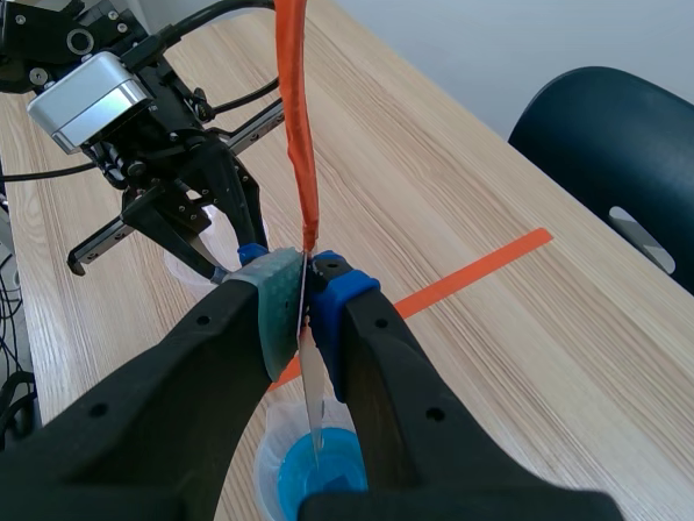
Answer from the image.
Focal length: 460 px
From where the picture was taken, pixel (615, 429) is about 0.38 m away.
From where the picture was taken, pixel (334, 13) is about 0.81 m away.
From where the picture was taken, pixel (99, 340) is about 0.46 m away.
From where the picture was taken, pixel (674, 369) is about 0.40 m away.
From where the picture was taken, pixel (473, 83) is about 1.01 m away.
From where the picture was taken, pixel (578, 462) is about 0.37 m away.
